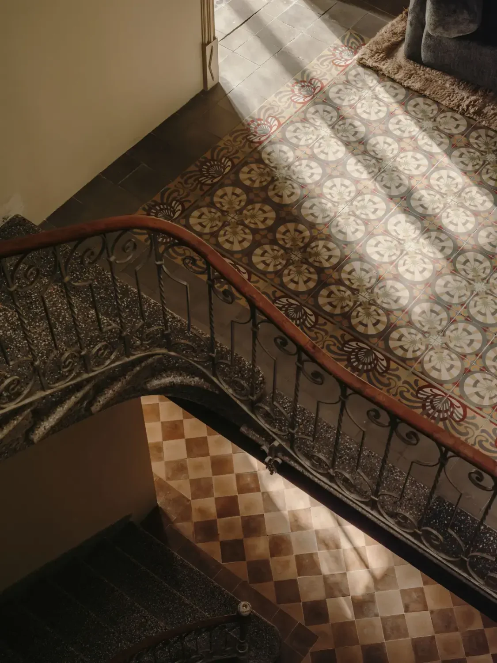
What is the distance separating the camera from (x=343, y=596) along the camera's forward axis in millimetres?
5836

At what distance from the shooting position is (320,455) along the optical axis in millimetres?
3291

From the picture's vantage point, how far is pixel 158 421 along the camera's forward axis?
21.1 ft

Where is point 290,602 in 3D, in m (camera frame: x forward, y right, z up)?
(5.82, 0.34, -2.16)

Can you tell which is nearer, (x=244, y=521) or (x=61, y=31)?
(x=61, y=31)

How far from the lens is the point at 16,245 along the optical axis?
2.53 metres

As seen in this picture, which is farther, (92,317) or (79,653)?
(79,653)

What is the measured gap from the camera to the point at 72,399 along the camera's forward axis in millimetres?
3209

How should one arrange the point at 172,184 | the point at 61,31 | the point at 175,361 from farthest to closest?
the point at 172,184 → the point at 61,31 → the point at 175,361

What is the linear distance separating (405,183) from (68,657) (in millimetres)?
3863

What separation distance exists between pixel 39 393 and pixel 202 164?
8.97 feet

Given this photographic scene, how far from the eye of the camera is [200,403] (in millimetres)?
3666

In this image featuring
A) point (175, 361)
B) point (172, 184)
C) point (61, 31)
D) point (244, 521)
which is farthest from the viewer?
point (244, 521)

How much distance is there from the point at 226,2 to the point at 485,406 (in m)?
4.24

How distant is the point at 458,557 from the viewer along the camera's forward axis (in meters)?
3.17

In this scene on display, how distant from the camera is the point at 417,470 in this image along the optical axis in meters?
3.79

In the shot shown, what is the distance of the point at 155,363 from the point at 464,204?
2686 millimetres

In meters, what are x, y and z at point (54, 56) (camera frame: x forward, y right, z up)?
(4.34, -1.15, 1.63)

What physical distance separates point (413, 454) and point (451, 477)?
227mm

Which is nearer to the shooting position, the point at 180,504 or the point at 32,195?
the point at 32,195

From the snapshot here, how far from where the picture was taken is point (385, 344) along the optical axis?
437 centimetres

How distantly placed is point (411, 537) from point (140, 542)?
3.27 metres

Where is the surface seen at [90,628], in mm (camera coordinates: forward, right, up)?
(4930, -1067, -2002)
